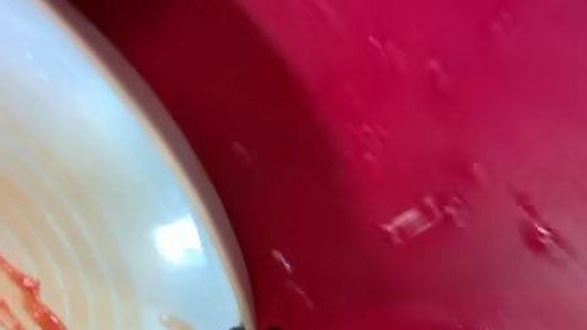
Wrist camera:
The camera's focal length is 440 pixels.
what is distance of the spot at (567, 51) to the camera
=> It's roughly 69 millimetres from the lens.
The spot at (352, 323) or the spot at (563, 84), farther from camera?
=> That would be the spot at (352, 323).
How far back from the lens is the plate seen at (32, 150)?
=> About 81 millimetres.
